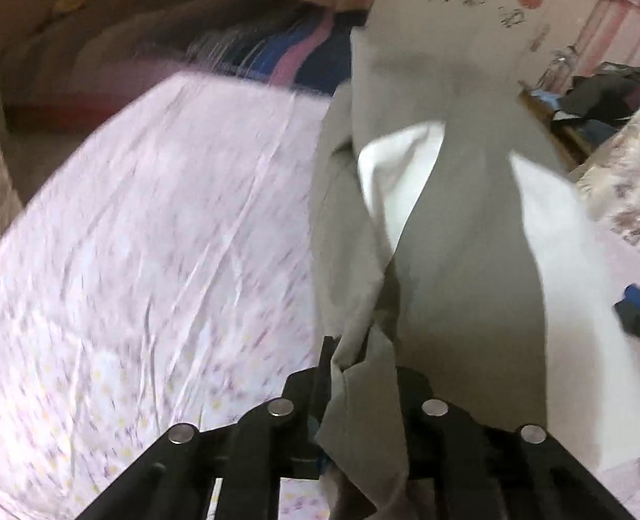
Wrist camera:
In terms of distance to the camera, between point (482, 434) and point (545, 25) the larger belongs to point (545, 25).
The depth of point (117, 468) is 0.110 meters.
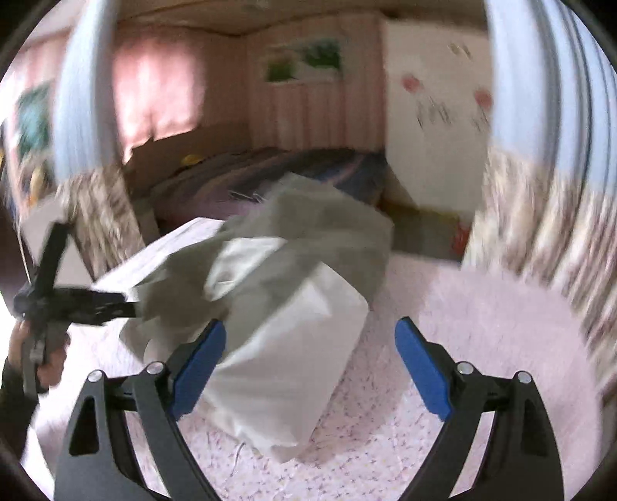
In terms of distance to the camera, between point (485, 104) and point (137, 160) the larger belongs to point (137, 160).
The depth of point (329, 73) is 2.548 meters.
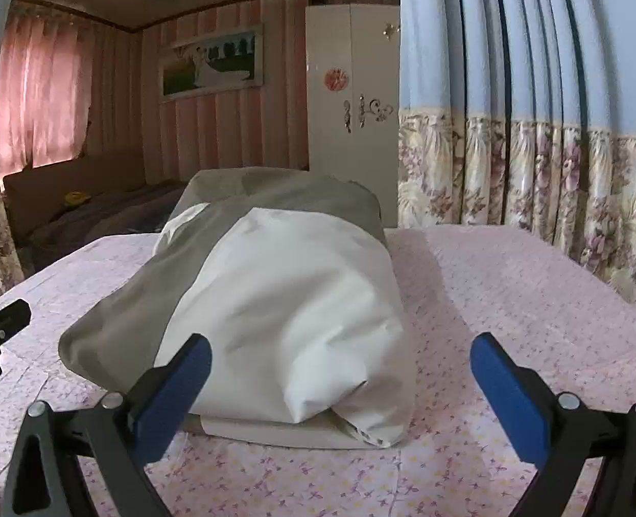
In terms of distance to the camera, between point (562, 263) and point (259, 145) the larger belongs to point (259, 145).
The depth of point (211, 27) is 2.660 meters.
